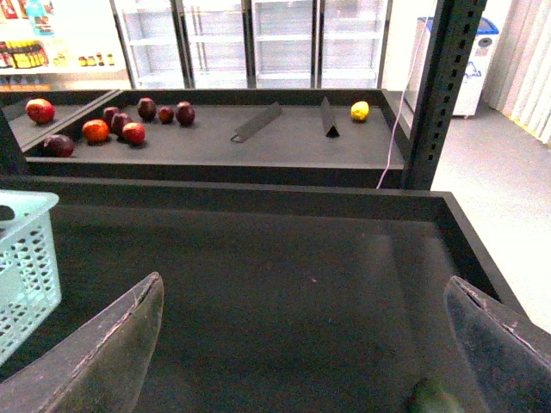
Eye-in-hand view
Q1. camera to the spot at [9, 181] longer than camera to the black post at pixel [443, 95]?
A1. yes

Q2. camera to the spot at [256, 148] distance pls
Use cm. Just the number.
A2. 113.4

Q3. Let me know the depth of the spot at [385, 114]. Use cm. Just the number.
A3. 133.4

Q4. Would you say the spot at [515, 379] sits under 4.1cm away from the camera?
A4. no

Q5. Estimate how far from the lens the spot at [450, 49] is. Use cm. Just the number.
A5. 60.9

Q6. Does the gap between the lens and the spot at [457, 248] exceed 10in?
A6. yes

